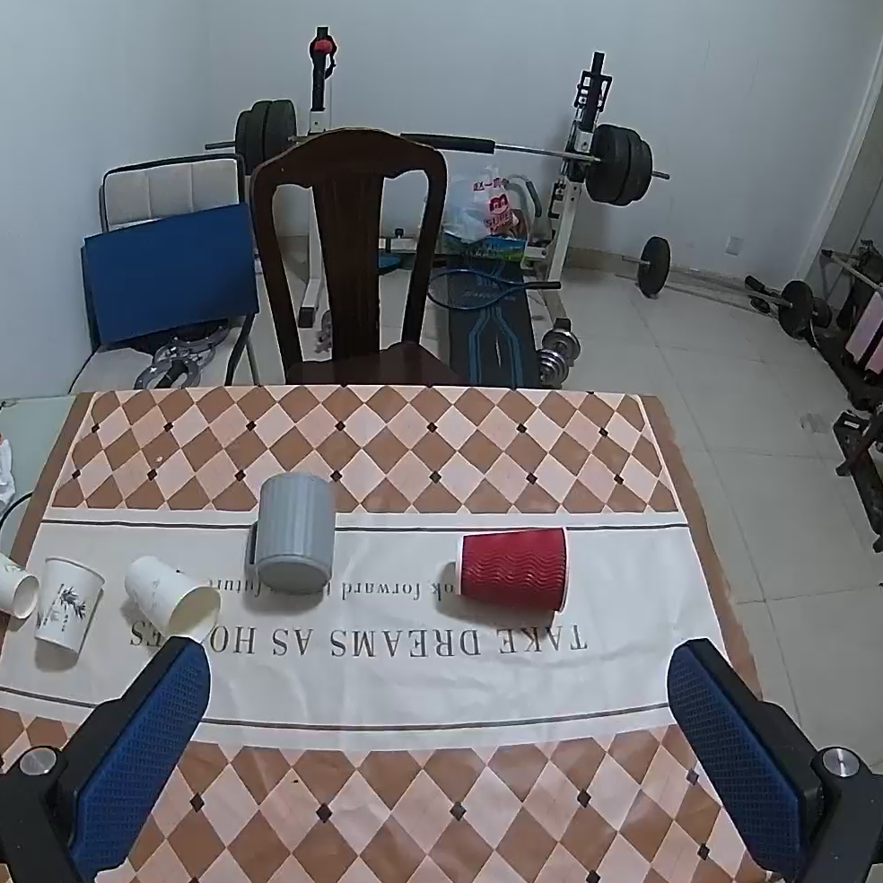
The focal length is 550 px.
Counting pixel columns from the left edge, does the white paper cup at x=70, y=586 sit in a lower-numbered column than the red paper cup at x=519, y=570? yes
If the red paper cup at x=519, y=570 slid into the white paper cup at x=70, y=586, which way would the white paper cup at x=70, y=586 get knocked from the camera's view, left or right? left
